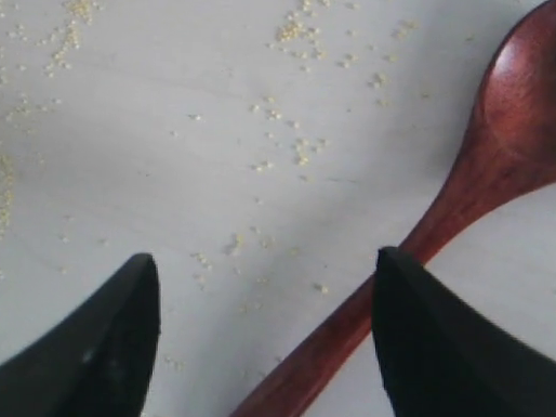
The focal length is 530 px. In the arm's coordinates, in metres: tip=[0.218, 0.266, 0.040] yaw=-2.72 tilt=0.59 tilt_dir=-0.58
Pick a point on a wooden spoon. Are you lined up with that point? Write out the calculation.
Wooden spoon: at (540, 128)
Where the gripper would land: (311, 270)
Error right in the picture ≈ 0.063 m
Error up in the picture ≈ 0.041 m
Picture right, in the arm's axes = (cos(yaw), sin(yaw)) = (cos(-2.72), sin(-2.72)) = (-0.912, -0.409)
Picture up, in the arm's axes = (-sin(yaw), cos(yaw)) = (0.409, -0.912)
Move = error right × picture right + error up × picture up = 0.063 × (-0.912, -0.409) + 0.041 × (0.409, -0.912) = (-0.041, -0.063) m
Goal = tip + move = (0.218, 0.266) + (-0.041, -0.063) = (0.177, 0.203) m
Length of the move = √((-0.041)² + (-0.063)²) = 0.075 m
Lined up (within 0.02 m)? 0.075 ≥ 0.02, so no
